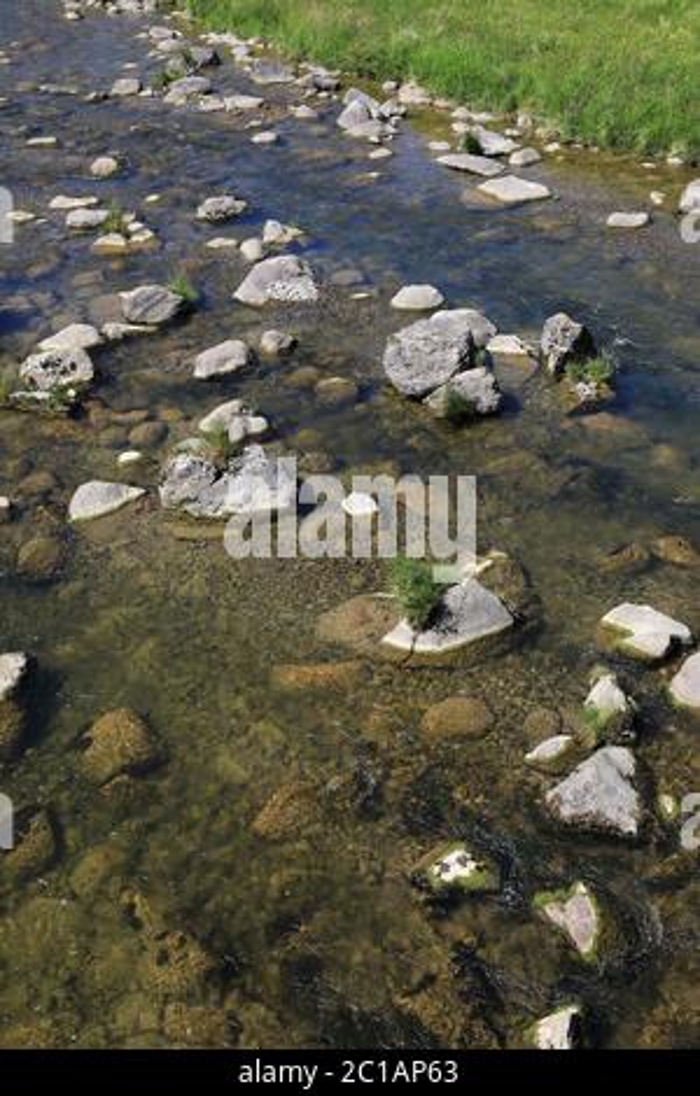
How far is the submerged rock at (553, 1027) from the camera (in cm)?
628.1
